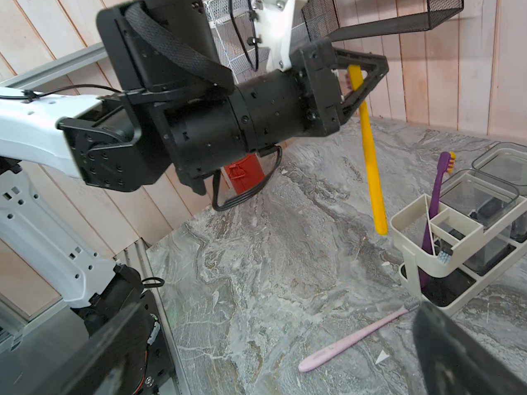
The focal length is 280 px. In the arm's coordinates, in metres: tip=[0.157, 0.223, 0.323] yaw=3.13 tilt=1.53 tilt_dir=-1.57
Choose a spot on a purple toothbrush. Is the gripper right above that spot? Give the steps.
Purple toothbrush: at (436, 191)
Going straight down, the gripper lands: below the image
Gap right in the image: about 0.149 m
Gap up in the image: about 0.244 m
Image right, in the arm's axes = (cos(yaw), sin(yaw)) = (cos(3.13), sin(3.13)) = (-1.000, 0.012)
Image up, in the arm's axes = (-sin(yaw), cos(yaw)) = (-0.012, -1.000)
Move = gap right * image right + gap up * image up = 0.149 * (-1.000, 0.012) + 0.244 * (-0.012, -1.000) = (-0.152, -0.242) m
Goal = tip + move = (0.157, 0.223) + (-0.152, -0.242) = (0.005, -0.019) m
Length of the move = sqrt((-0.152)^2 + (-0.242)^2) = 0.286 m
Lined up (within 0.02 m)? 0.286 >= 0.02, so no
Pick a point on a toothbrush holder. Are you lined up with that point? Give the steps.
Toothbrush holder: at (403, 229)
Going straight down, the gripper lands: below the image
Gap right in the image: about 0.097 m
Gap up in the image: about 0.232 m
Image right, in the arm's axes = (cos(yaw), sin(yaw)) = (cos(3.13), sin(3.13)) = (-1.000, 0.012)
Image up, in the arm's axes = (-sin(yaw), cos(yaw)) = (-0.012, -1.000)
Move = gap right * image right + gap up * image up = 0.097 * (-1.000, 0.012) + 0.232 * (-0.012, -1.000) = (-0.100, -0.231) m
Goal = tip + move = (0.157, 0.223) + (-0.100, -0.231) = (0.057, -0.008) m
Length of the move = sqrt((-0.100)^2 + (-0.231)^2) = 0.252 m
Lined up (within 0.02 m)? 0.252 >= 0.02, so no
